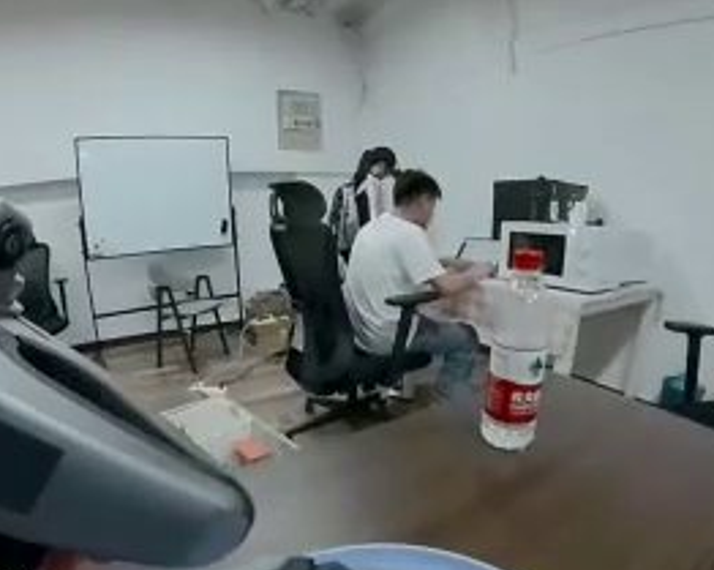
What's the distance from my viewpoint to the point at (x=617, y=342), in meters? It's 2.422 m away.
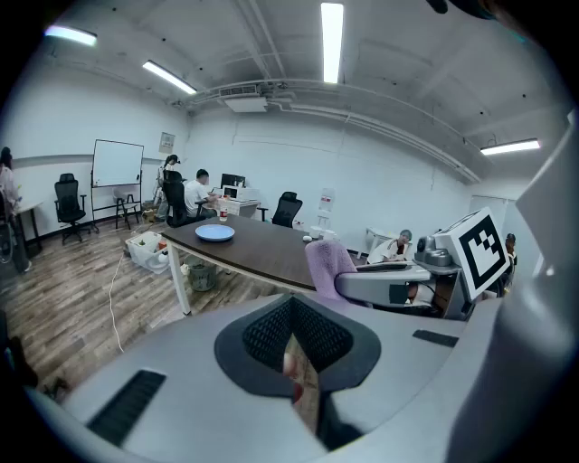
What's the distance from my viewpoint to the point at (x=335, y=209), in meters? It's 3.165 m away.
